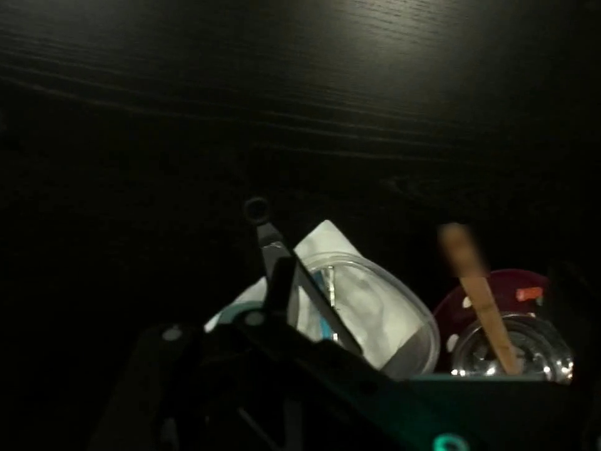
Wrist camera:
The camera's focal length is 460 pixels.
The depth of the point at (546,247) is 48.6 cm.
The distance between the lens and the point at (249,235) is 45.4 cm.
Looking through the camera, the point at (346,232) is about 46.2 cm away.
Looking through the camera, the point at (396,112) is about 44.1 cm away.
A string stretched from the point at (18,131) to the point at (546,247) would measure 52.7 cm.
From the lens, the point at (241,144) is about 43.5 cm away.
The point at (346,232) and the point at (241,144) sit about 13.4 cm from each other.
